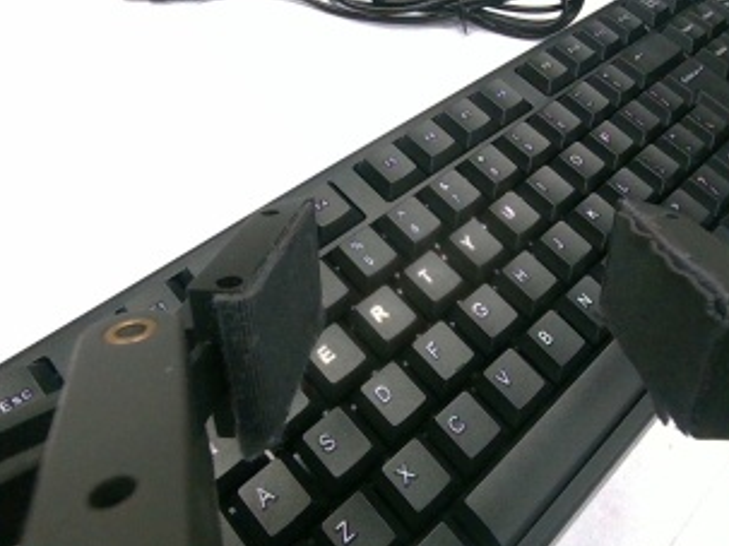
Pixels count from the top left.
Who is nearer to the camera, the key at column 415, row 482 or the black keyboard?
The key
